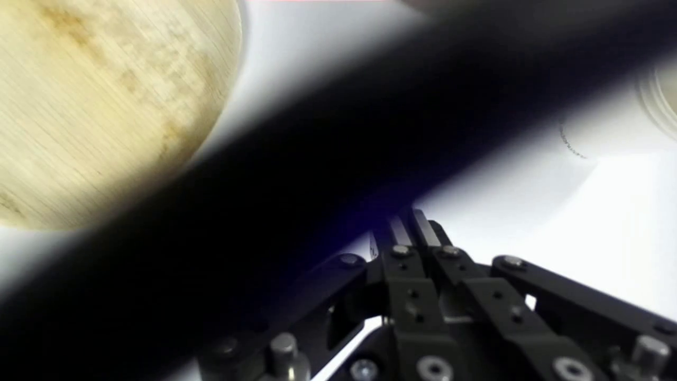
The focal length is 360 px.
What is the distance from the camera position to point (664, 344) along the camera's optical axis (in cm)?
8.3

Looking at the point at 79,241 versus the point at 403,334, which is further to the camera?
the point at 79,241

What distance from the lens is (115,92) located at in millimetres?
282

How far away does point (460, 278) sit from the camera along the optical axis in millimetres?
110

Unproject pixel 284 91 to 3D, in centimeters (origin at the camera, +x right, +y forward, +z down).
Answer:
(-3.9, 29.2, -8.0)

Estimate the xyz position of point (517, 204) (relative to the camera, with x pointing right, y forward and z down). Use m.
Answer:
(0.147, 0.289, 0.012)

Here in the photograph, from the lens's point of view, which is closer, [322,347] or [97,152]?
[322,347]

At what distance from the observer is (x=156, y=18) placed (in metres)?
0.29

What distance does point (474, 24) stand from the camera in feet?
1.01

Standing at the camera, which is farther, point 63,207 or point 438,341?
point 63,207

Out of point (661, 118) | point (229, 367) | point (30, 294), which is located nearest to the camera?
point (229, 367)

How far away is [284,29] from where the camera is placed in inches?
11.78

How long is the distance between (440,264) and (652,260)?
11.05 inches

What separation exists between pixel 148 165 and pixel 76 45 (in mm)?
116

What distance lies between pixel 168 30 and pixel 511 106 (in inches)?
11.26

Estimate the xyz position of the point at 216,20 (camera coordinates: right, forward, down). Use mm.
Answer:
(-91, 282, -132)

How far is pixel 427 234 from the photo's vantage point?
0.14m

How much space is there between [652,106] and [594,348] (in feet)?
0.62

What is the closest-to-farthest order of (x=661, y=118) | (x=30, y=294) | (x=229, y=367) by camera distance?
(x=229, y=367) < (x=661, y=118) < (x=30, y=294)

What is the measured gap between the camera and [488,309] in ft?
0.29

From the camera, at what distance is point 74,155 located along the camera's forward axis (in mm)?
272

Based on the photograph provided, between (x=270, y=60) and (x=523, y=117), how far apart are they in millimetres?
213

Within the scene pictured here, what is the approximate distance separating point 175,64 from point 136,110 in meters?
0.05
